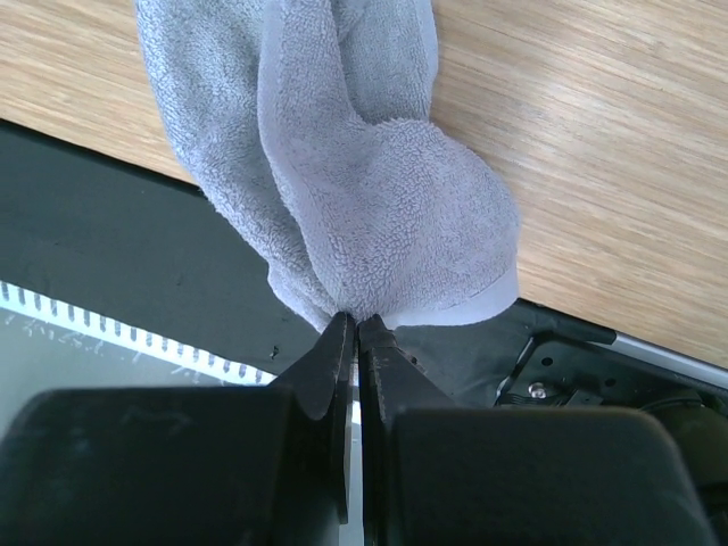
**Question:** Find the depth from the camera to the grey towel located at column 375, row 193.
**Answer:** I'd estimate 15.2 cm.

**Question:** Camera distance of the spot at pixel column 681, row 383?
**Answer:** The camera is 25.3 cm from the spot at pixel column 681, row 383.

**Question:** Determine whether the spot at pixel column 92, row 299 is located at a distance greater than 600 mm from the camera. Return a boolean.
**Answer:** False

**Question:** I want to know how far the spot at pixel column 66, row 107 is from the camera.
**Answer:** Close to 23.3 cm.

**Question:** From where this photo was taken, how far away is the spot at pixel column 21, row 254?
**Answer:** The spot at pixel column 21, row 254 sits about 27.7 cm away.

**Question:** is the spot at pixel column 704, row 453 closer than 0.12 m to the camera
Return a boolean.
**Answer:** False

